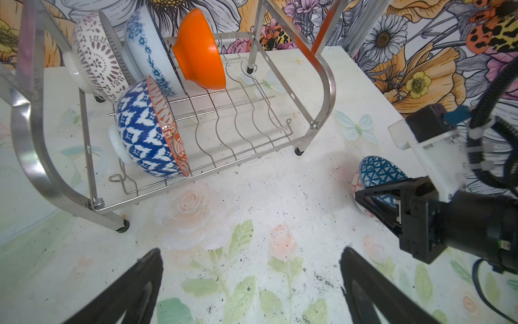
**After flipping this image so top swaps with bottom, is the patterned bowl seen at (146,46) on the right or left?**
Left.

**Where would you grab the patterned bowl seen at (146,46), its left or right side, to pull it in toward the middle of the image?**
Right.

